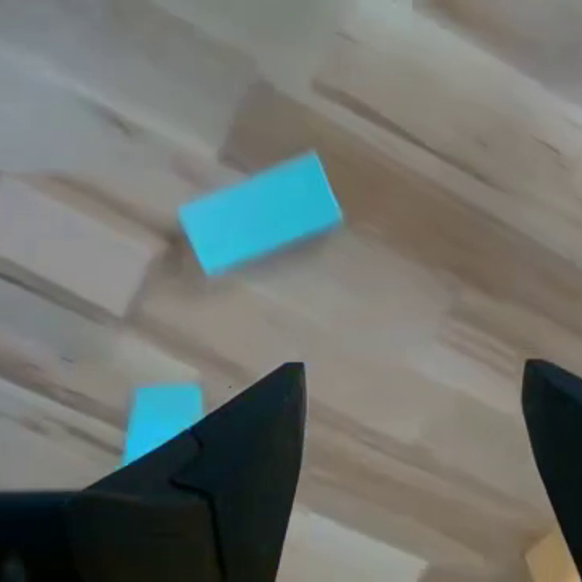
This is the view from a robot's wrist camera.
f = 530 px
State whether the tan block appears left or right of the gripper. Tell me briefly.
For the tan block, it's left.

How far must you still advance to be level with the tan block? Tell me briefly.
The tan block: 124 millimetres.

